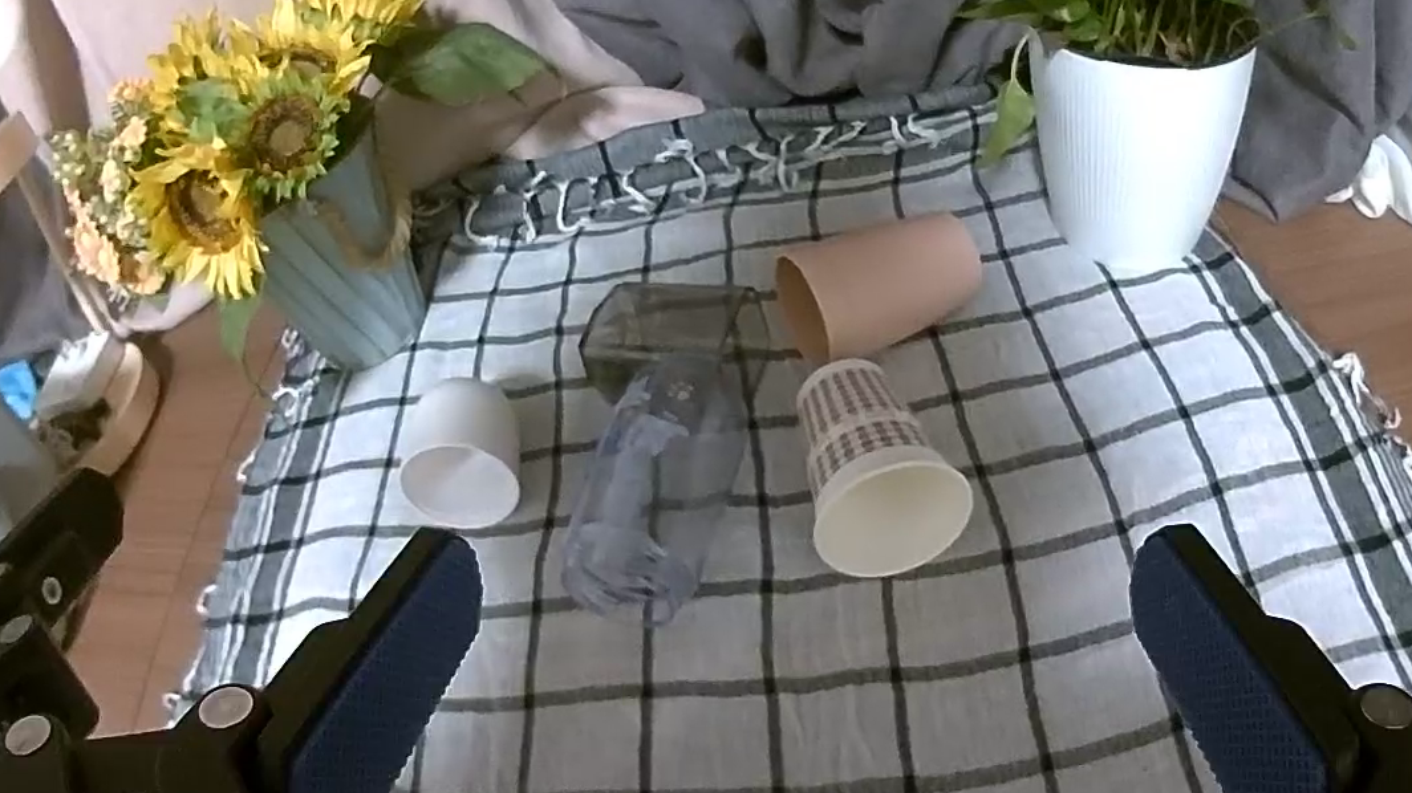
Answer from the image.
If a gradient fades the image to black at its bottom edge, which of the green plant or the white cup at <461, 472> would be dimmed more?

the white cup

If the arm was aimed at the green plant but stopped at the tan cup at <877, 283>, on which side of its target did it miss, left or right?

left

If each object's y is its pixel distance from the top edge of the image, which is farther from zero, the tan cup at <877, 283> or the green plant?

the tan cup

In a mirrored copy of this image, which would be further right, the tan cup at <877, 283> or the green plant?

the tan cup

